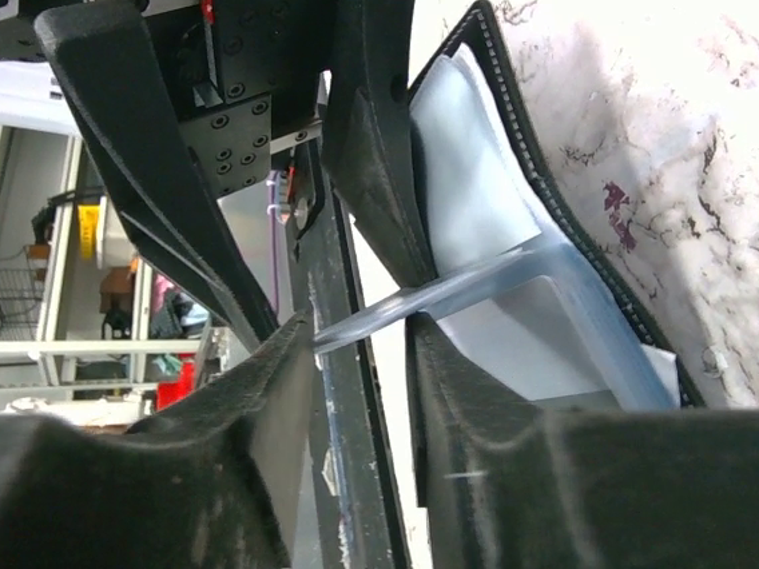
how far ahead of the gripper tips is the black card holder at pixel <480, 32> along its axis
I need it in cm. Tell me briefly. 6.3 centimetres.
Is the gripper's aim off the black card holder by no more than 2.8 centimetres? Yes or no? no
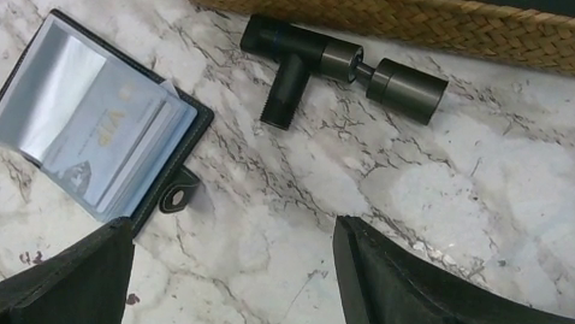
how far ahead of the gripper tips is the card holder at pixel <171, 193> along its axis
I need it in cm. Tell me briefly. 9.7 centimetres.
